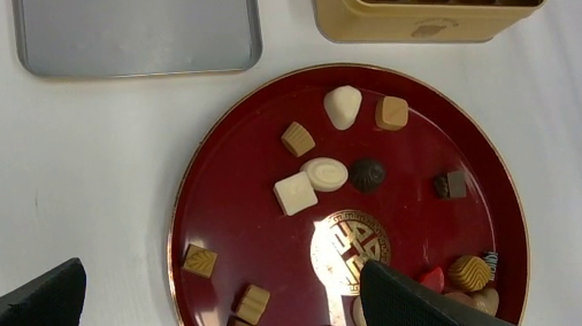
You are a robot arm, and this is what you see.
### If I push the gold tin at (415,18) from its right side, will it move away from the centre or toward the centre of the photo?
toward the centre

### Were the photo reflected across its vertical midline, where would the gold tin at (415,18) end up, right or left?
left

